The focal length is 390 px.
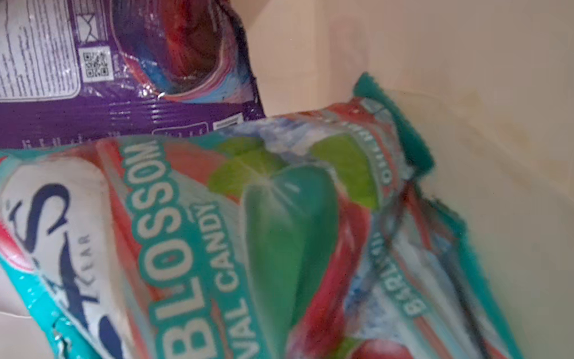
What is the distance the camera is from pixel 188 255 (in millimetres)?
72

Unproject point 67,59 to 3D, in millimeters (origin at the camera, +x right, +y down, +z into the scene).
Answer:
(-78, -40, 128)

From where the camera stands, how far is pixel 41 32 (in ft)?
0.414

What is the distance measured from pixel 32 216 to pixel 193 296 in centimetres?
3.9

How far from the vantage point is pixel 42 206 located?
2.89 inches

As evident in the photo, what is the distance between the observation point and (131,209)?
2.95 inches

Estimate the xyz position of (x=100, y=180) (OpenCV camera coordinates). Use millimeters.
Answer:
(-41, 0, 78)

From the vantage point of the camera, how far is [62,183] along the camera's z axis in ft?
0.251

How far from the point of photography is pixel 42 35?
0.126 meters

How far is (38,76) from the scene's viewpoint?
128 mm

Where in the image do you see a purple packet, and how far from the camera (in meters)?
(86, 63), 0.130 meters

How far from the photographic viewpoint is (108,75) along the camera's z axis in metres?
0.133

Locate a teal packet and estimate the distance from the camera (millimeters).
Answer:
(204,284), 71 millimeters

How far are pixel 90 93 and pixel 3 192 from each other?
0.066 meters
